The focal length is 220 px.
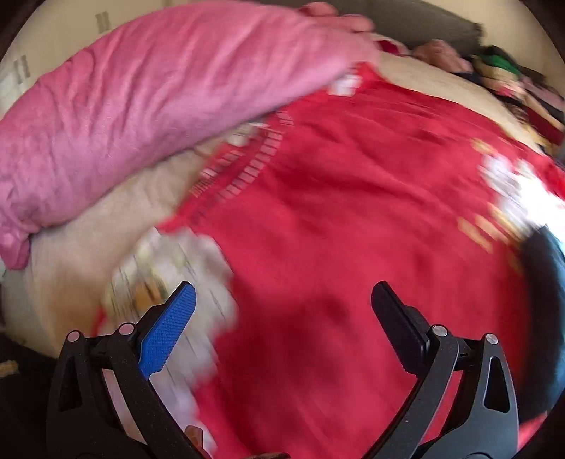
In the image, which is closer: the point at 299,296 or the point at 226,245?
the point at 299,296

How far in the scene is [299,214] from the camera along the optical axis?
0.630 ft

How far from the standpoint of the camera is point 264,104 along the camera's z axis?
287mm

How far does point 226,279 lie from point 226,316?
0.026 metres

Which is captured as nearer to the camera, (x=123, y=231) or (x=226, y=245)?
(x=226, y=245)

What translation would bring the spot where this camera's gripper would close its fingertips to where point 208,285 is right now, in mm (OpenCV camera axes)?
(-51, 8, 12)

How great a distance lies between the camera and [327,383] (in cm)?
10.0

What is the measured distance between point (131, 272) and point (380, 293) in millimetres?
172

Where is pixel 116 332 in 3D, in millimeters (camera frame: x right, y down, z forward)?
(-65, 42, 59)

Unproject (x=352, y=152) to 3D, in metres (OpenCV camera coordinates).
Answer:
(0.076, -0.078, 0.216)

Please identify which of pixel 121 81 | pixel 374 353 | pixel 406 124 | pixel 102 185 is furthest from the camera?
pixel 406 124

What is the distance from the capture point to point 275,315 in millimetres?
128

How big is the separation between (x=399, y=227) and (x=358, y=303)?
0.081 meters

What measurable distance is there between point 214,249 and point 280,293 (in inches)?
2.37

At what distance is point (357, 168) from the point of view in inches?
8.03

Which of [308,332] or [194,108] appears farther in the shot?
[194,108]

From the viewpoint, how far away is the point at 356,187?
200 mm

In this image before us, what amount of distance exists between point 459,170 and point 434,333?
9.48 inches

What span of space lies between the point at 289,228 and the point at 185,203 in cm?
11.5

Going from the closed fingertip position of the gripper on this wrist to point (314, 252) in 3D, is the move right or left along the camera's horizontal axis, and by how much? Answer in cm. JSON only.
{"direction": "right", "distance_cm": 2.4}

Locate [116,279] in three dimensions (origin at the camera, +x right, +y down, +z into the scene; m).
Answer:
(-0.132, 0.044, 0.133)

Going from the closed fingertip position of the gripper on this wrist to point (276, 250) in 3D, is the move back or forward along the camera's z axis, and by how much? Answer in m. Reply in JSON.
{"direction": "forward", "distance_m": 0.030}

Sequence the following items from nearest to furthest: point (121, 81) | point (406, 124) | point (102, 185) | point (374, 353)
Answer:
point (374, 353), point (121, 81), point (102, 185), point (406, 124)

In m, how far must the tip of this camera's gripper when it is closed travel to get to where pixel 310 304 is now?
0.025

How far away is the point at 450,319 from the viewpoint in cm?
11.5

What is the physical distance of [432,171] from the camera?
0.650 ft

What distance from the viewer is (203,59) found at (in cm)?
19.2
